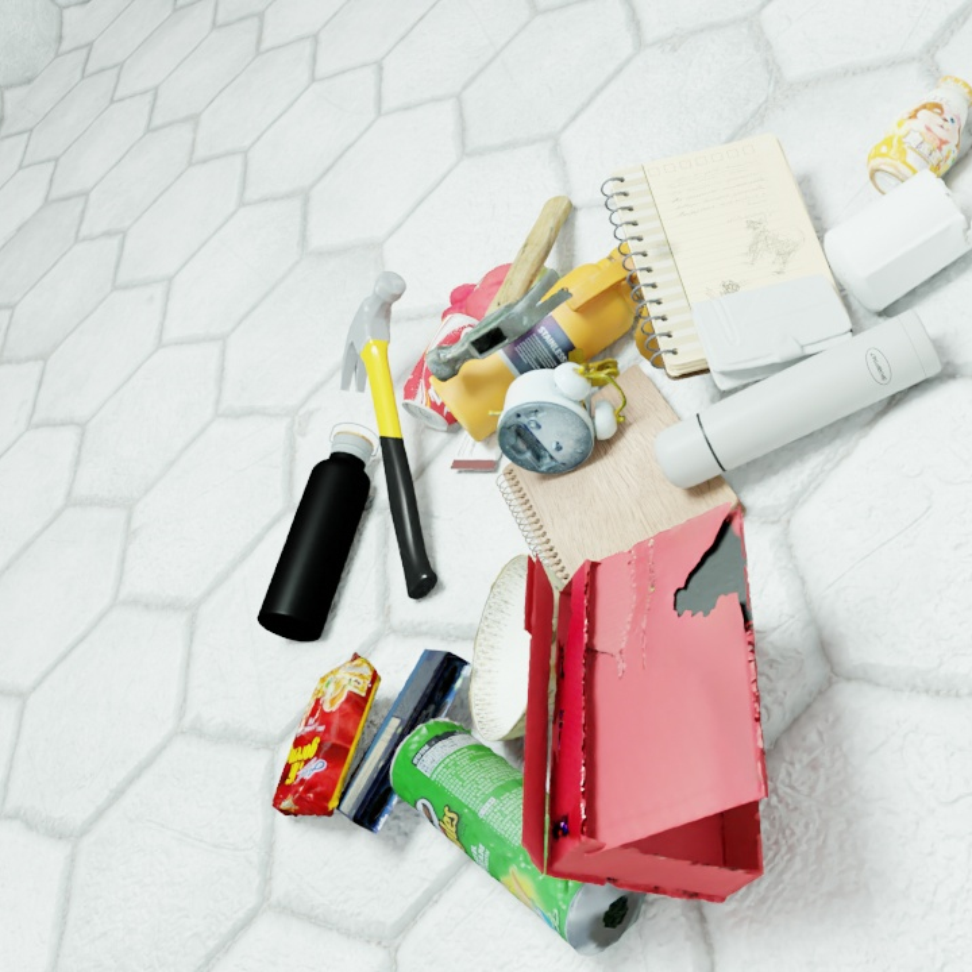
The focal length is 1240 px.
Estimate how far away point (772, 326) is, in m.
0.962
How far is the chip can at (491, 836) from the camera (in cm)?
88.0
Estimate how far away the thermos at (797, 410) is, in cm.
95.4
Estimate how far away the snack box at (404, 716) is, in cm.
99.6
